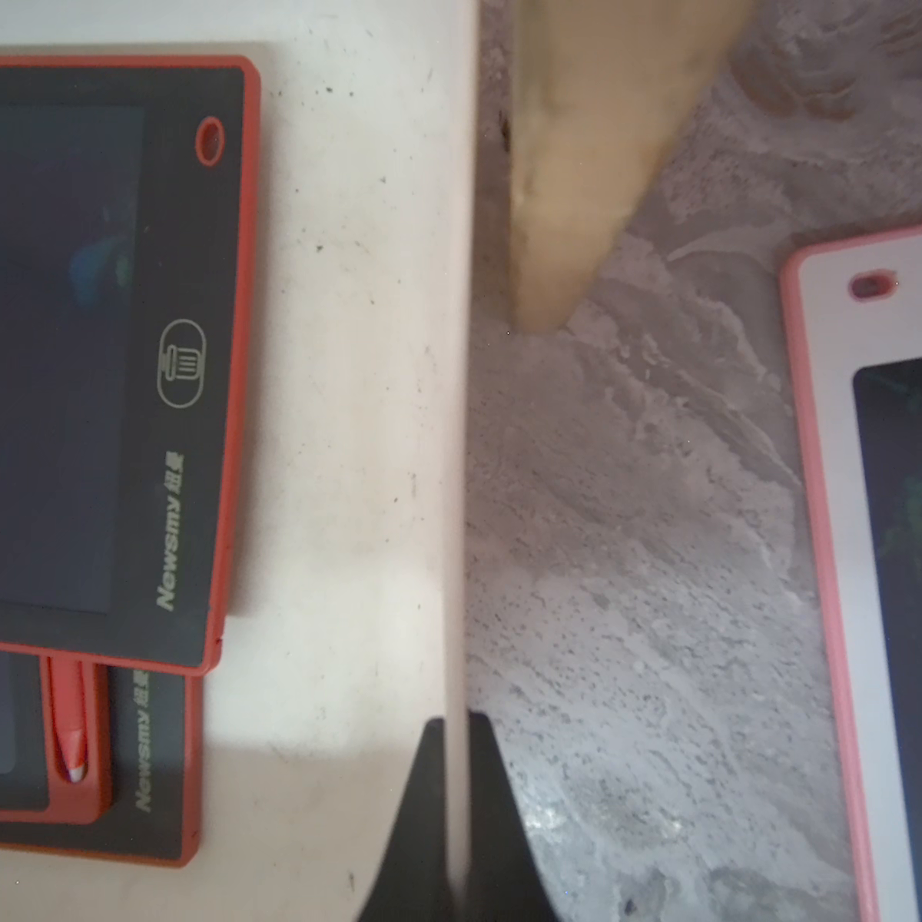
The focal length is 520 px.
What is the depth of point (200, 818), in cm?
14.2
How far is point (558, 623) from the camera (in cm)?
13.9
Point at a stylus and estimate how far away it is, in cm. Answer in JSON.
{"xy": [67, 686], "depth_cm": 13.2}
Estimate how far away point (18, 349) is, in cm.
12.7
